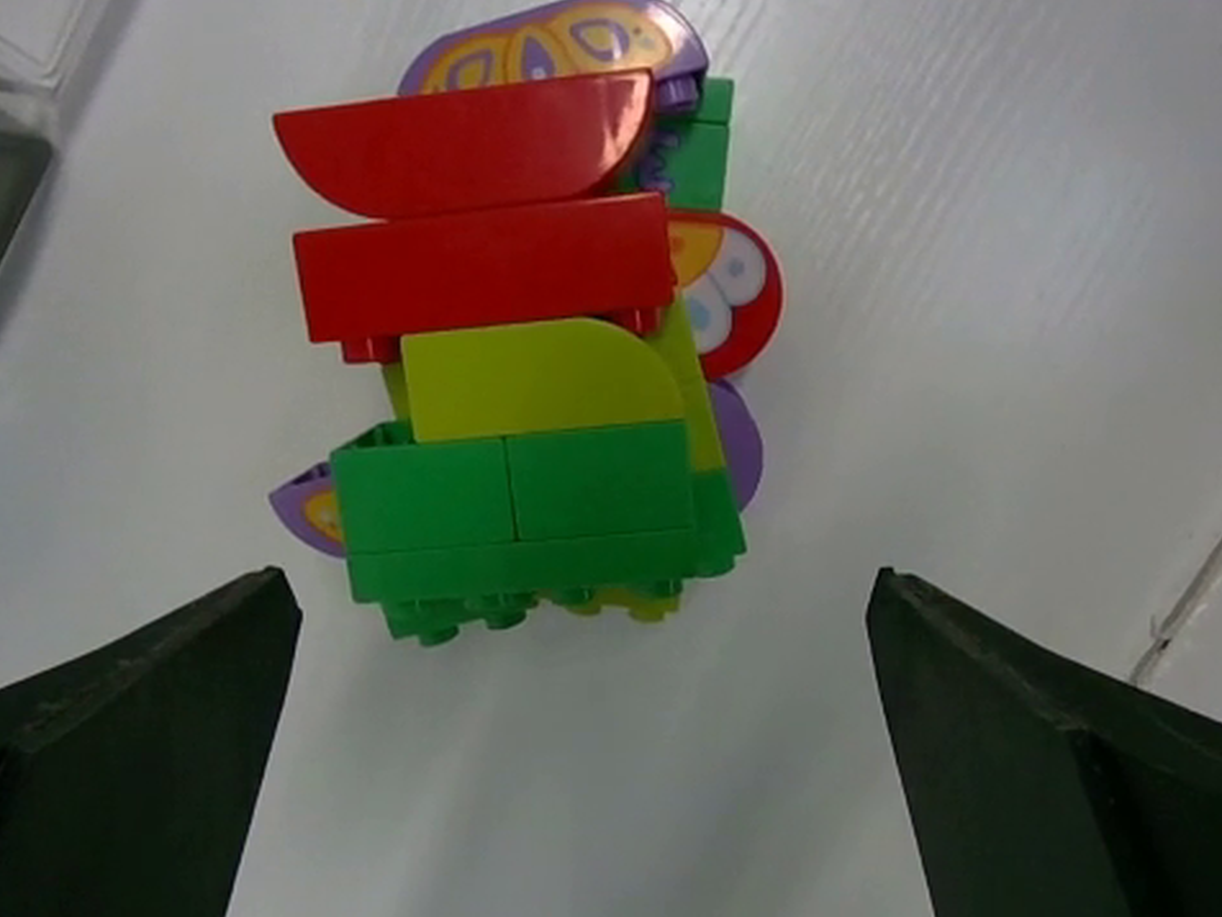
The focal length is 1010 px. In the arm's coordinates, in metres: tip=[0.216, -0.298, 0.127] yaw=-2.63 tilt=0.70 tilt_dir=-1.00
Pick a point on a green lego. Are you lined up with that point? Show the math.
Green lego: at (609, 479)
Going straight down, the gripper lands at: (593, 543)
Gap right in the picture ~ 0.004 m
Gap up in the picture ~ 0.011 m
Picture right, in the arm's axes = (cos(yaw), sin(yaw)) = (cos(-2.63), sin(-2.63)) = (-0.872, -0.490)
Picture up, in the arm's axes = (-sin(yaw), cos(yaw)) = (0.490, -0.872)
Move = gap right * picture right + gap up * picture up = 0.004 * (-0.872, -0.490) + 0.011 * (0.490, -0.872) = (0.002, -0.012) m
Goal = tip + move = (0.216, -0.298) + (0.002, -0.012) = (0.218, -0.310) m
Length of the move = sqrt(0.002**2 + (-0.012)**2) = 0.012 m
Lined up (within 0.02 m)? 0.012 < 0.02, so yes
